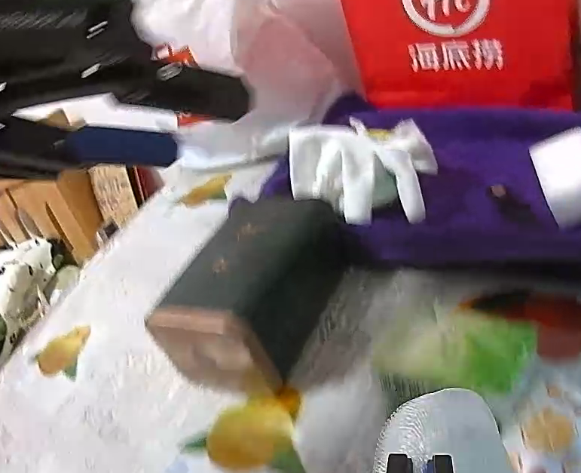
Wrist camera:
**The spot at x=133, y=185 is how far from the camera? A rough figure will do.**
around 933 millimeters

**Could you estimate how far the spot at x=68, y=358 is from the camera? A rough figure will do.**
around 387 millimeters

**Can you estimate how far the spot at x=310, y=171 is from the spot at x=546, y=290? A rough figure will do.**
around 197 millimeters

